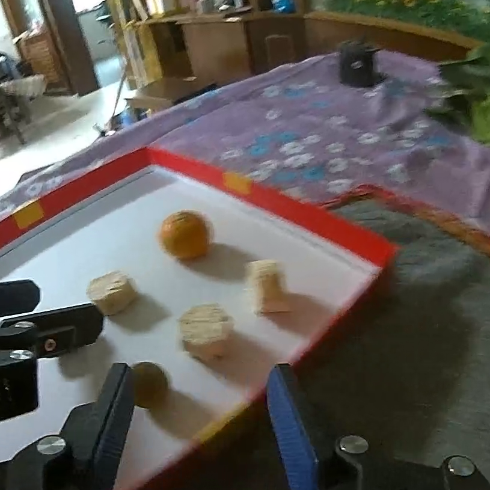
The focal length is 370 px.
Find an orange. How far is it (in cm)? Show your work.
Position in the image: (183, 234)
Endpoints: (159, 235), (210, 235)
Apparent size = 210 - 159 = 51 px
Real size ≈ 3.3 cm
Depth = focal length · real size / apparent size = 370 · 3.3 / 51 = 23.9 cm
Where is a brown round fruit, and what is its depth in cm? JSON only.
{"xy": [150, 375], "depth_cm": 16.5}
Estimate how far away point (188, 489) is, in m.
0.148
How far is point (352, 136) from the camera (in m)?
0.347
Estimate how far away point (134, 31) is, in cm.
178.8
